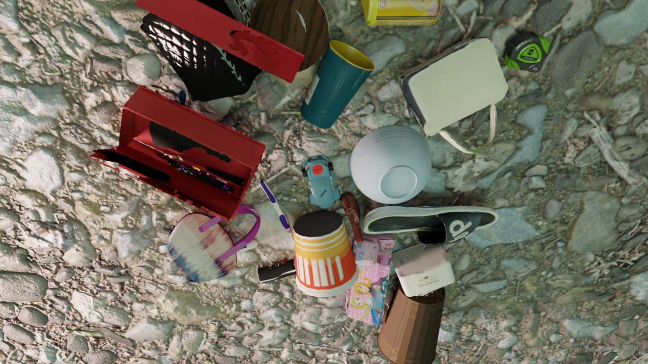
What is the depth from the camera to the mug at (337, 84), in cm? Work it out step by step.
Edge pixels: (355, 48), (316, 126)
Real span parallel to the image plane: about 13.7 cm
Span in pixels = sqrt((355 - 316)^2 + (126 - 48)^2) = 87 px
Focal length: about 460 px
Distance from the camera = focal length * real span / span in pixels = 460 * 13.7 / 87 = 72.4 cm
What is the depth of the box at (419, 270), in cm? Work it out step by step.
Edge pixels: (398, 278), (448, 259)
Real span parallel to the image plane: about 11.0 cm
Span in pixels = sqrt((448 - 398)^2 + (278 - 259)^2) = 53 px
Distance from the camera = focal length * real span / span in pixels = 460 * 11.0 / 53 = 95.5 cm
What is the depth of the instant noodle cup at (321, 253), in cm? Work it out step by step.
Edge pixels: (324, 210), (324, 297)
Real span parallel to the image plane: about 16.5 cm
Span in pixels = 297 - 210 = 87 px
Distance from the camera = focal length * real span / span in pixels = 460 * 16.5 / 87 = 87.2 cm
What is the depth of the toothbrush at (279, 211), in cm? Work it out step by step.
Edge pixels: (260, 180), (292, 238)
Real span parallel to the image plane: about 12.7 cm
Span in pixels = sqrt((292 - 260)^2 + (238 - 180)^2) = 66 px
Distance from the camera = focal length * real span / span in pixels = 460 * 12.7 / 66 = 88.5 cm
